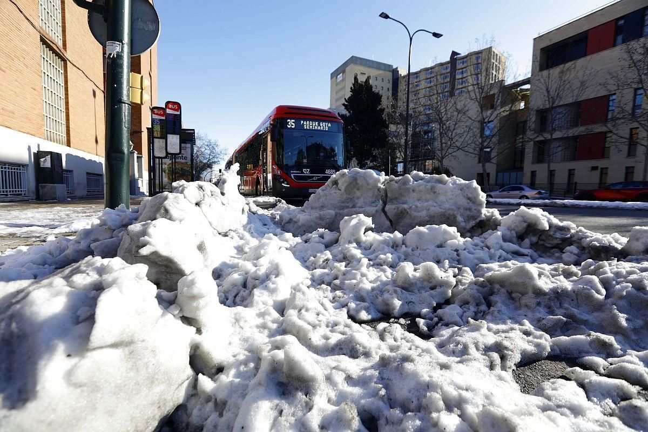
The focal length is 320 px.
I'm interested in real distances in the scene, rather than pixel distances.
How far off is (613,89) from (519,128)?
9769mm

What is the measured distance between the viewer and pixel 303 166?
12.2m

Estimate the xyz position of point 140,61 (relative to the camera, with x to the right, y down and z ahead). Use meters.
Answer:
(-14.55, -12.20, 25.70)

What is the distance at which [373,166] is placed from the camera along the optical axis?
36.7 m

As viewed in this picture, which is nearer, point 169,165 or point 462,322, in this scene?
point 462,322

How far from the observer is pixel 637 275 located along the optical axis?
7.57 ft

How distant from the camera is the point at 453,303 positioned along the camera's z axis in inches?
98.2

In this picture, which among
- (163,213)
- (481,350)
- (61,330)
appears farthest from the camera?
(163,213)

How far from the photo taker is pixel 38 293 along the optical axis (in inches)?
55.4

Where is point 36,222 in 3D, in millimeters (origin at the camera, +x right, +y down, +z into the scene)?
(-5396, 127, 6094)

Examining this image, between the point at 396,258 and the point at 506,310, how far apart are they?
3.50 feet

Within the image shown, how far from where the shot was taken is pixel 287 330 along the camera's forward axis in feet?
6.63

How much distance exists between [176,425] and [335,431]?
72 cm

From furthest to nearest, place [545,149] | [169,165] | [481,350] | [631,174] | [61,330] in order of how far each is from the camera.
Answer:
[545,149] > [631,174] > [169,165] > [481,350] > [61,330]

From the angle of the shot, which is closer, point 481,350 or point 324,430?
point 324,430

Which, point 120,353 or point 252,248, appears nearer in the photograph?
point 120,353

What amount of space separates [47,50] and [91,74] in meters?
4.81

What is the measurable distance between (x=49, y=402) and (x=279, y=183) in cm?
1114

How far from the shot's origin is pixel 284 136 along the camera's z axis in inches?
477

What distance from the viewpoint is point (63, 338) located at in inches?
50.4

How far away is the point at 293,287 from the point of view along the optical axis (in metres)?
2.59

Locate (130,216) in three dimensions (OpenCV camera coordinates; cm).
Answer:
(-178, 0, 299)

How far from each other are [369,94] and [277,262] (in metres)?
34.6
